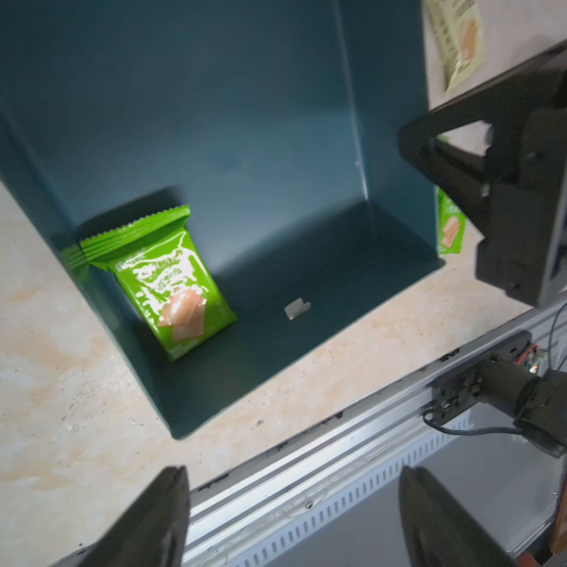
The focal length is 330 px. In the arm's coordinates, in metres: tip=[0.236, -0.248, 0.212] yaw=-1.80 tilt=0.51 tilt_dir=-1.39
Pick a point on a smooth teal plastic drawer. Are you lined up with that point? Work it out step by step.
Smooth teal plastic drawer: pixel (211, 105)
Spot straight below the gripper: (187, 317)
Error right in the picture ≈ 0.025 m
Error up in the picture ≈ 0.119 m
Picture right, in the arm's axes = (cos(yaw), sin(yaw)) = (cos(-1.80), sin(-1.80)) = (-0.227, -0.974)
Picture up, in the arm's axes = (-sin(yaw), cos(yaw)) = (0.974, -0.227)
Move = error right · picture right + error up · picture up = 0.025 · (-0.227, -0.974) + 0.119 · (0.974, -0.227) = (0.110, -0.051) m
New position = tip + move = (0.236, -0.248) + (0.110, -0.051) = (0.346, -0.299) m
Distance to move = √(0.110² + (-0.051)²) = 0.121 m
Lined up (within 0.02 m)? 0.121 ≥ 0.02, so no
